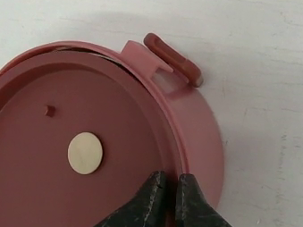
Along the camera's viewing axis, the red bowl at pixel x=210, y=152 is 204 mm out.
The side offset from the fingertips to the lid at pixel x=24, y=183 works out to 84 mm to the left.
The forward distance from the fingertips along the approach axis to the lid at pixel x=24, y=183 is 22 mm.
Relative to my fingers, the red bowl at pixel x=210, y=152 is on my right.
